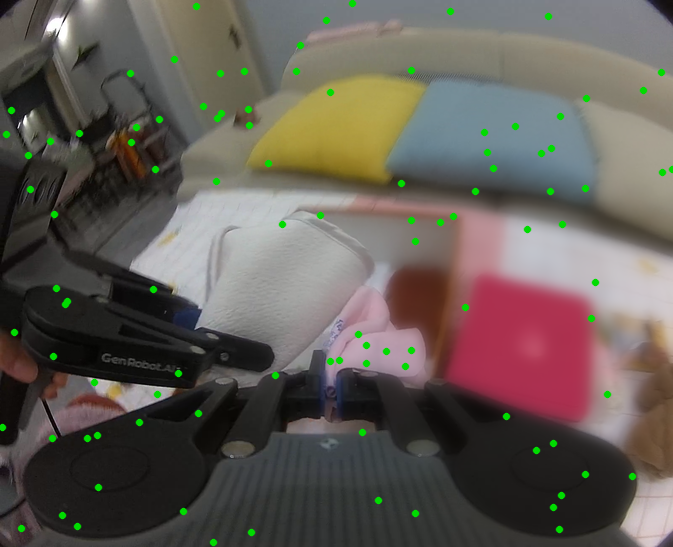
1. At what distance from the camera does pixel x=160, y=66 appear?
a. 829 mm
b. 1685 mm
b
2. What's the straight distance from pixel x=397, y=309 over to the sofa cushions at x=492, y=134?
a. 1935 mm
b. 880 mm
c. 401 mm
c
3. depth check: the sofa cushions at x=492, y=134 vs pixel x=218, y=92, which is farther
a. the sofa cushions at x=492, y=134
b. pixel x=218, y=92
b
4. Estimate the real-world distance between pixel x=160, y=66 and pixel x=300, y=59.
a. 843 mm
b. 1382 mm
b
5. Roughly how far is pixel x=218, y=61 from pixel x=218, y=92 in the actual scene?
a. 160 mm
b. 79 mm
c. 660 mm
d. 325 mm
d
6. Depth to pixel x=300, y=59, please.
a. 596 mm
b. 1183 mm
b
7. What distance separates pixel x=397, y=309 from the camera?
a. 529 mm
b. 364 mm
b
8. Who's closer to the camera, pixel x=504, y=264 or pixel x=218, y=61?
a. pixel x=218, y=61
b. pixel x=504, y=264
b
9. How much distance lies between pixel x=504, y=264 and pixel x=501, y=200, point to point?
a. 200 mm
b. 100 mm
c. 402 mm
a
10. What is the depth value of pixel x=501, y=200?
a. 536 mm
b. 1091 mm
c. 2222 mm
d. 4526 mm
a
